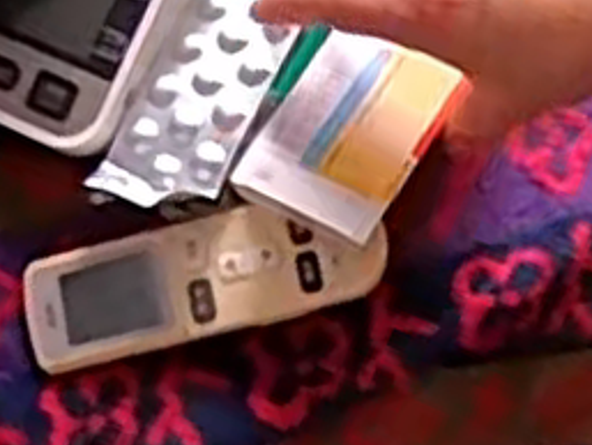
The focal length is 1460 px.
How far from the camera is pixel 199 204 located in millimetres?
628

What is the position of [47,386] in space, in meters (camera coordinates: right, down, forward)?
(-0.109, 0.071, 0.634)

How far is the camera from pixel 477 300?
0.630 meters

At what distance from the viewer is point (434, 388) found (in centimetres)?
62.9

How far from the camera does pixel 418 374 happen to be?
0.623 m

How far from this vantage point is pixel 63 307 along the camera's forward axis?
2.101 ft

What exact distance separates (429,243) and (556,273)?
0.058m

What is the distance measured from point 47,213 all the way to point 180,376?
0.095m

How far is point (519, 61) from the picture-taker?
534 mm

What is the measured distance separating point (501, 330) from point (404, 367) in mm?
45

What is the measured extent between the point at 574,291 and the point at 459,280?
5.3cm

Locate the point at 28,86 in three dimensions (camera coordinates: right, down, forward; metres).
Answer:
(-0.120, -0.061, 0.656)

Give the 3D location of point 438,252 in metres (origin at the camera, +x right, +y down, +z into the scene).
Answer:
(0.062, 0.013, 0.639)

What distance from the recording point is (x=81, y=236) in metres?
0.646

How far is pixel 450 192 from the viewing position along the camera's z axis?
641 millimetres

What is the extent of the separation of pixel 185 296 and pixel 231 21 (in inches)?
4.88

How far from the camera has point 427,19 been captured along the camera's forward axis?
0.551m

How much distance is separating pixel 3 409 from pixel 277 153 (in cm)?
16.4
